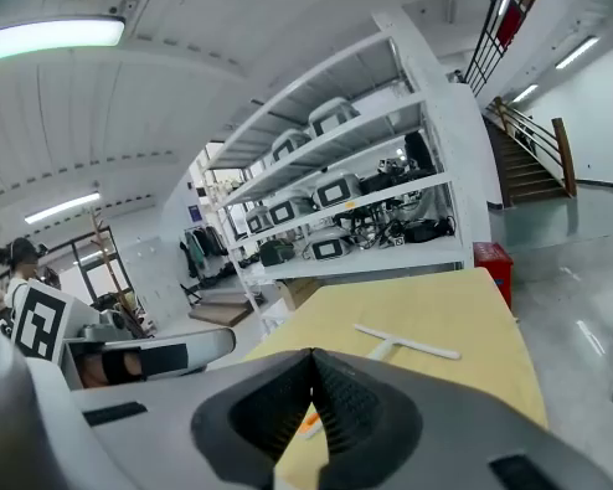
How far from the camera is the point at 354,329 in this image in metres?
0.417

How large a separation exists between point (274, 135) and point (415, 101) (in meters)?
1.255

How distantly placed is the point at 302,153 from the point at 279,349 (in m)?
1.083

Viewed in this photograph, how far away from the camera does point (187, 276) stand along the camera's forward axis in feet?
13.743

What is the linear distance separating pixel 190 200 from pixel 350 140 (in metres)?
4.805

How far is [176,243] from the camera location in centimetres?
412.1

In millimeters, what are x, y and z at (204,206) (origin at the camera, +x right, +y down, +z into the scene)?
(-2855, -1098, 4896)

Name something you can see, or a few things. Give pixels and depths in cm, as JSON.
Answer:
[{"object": "blade", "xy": [405, 343], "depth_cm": 29.5}]

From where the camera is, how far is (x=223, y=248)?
185.01 inches

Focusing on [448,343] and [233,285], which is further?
[233,285]

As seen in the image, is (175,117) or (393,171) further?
(175,117)

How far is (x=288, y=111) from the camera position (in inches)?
50.66

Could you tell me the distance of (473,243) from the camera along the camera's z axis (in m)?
1.015

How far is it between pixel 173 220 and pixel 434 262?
522.3cm

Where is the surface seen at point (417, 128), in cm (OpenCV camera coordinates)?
(81.4, -88.3, 116.2)

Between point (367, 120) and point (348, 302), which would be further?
point (367, 120)

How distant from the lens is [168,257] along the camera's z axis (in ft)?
12.220

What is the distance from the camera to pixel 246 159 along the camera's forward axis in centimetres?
191.7
